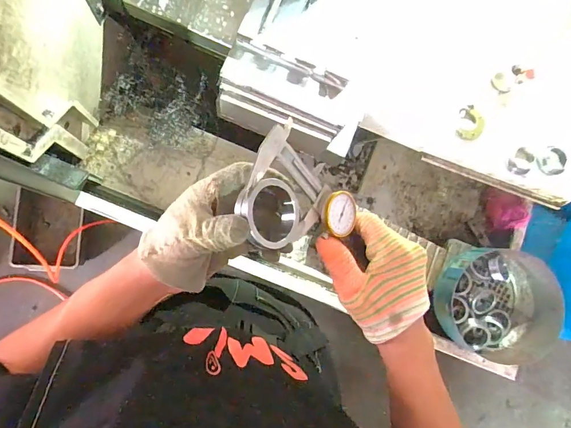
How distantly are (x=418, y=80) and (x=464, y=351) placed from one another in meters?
0.49

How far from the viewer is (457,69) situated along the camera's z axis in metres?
0.66

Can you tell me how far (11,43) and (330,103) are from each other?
1.467 feet

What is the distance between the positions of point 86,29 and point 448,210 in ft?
2.70

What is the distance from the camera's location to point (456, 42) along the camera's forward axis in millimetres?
650

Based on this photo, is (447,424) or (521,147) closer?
(447,424)

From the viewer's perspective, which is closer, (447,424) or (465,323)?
(447,424)

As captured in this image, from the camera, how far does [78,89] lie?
66.8cm

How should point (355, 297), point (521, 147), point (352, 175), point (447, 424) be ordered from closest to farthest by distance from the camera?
1. point (355, 297)
2. point (447, 424)
3. point (521, 147)
4. point (352, 175)

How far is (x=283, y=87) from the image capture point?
574mm

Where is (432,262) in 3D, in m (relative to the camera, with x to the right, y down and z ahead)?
(0.291, 0.096, 0.755)

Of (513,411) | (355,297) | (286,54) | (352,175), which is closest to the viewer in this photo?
(355,297)

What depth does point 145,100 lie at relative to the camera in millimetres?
741

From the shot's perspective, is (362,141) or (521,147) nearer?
(521,147)

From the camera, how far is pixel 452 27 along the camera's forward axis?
2.122ft

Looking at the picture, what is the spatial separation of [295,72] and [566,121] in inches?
19.11

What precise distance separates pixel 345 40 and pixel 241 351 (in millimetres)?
472

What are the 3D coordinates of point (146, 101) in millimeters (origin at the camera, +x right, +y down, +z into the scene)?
(-282, -228, 742)

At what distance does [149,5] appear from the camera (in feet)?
2.06

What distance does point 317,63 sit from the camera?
56.0 cm

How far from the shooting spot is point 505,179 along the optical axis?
0.69 m

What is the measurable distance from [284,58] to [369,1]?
0.17 metres

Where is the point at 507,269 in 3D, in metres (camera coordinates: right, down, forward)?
(0.421, 0.106, 0.729)
